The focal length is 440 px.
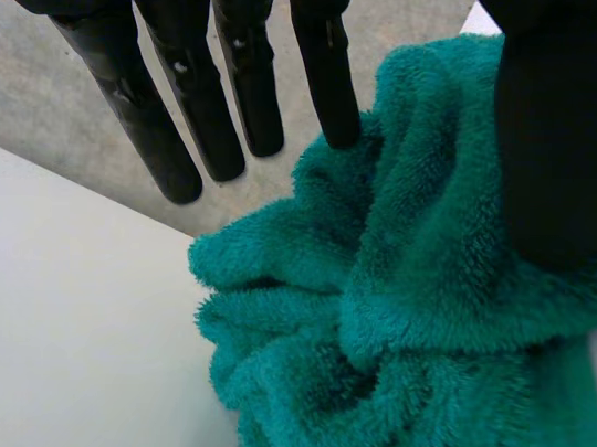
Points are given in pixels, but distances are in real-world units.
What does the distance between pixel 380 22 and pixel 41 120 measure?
0.362m

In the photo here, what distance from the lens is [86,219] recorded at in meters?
0.402

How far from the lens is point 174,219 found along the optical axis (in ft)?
1.559

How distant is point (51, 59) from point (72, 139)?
8.0 centimetres

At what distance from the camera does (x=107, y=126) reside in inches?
18.09

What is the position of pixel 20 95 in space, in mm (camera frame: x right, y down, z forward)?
(-283, -131, 456)

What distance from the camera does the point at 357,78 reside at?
44.7 cm

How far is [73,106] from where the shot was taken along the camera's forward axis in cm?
45.7

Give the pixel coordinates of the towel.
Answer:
(406, 332)

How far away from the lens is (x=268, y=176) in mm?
465

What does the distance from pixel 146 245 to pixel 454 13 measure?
1.233 feet

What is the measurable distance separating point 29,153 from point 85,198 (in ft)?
0.296

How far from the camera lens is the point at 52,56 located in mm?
449

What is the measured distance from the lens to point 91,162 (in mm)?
466

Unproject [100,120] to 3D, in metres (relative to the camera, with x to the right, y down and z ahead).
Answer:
(-0.204, -0.106, 0.459)
